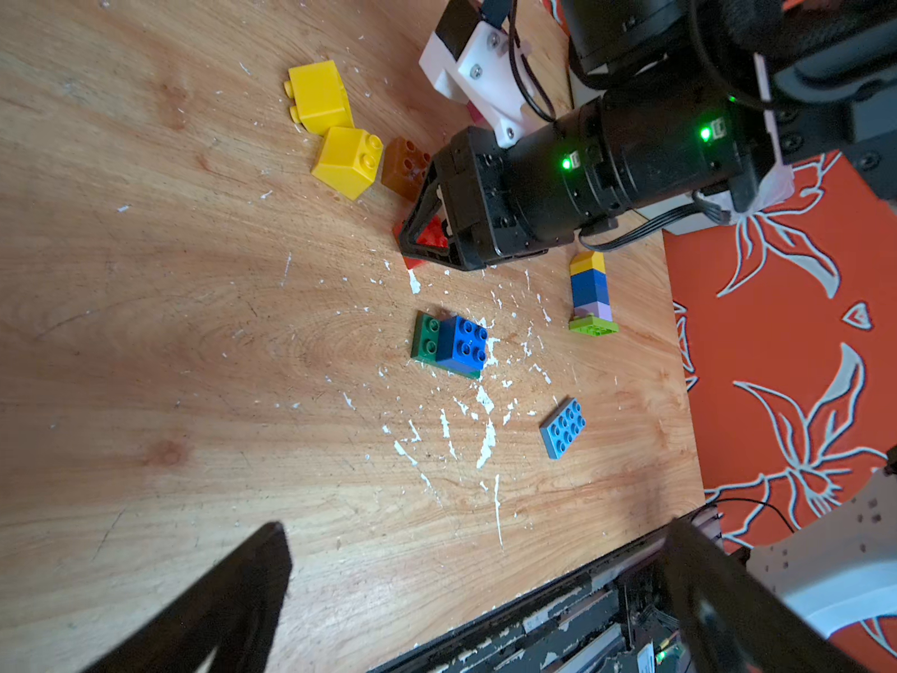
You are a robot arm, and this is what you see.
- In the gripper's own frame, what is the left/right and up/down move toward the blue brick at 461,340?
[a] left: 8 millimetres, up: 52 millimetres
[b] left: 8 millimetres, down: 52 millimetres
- [b]
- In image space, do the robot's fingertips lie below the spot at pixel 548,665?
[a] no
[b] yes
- [a]
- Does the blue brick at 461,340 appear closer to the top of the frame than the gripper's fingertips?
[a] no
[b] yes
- [b]
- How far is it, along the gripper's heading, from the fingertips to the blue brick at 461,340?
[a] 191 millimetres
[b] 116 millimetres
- [a]
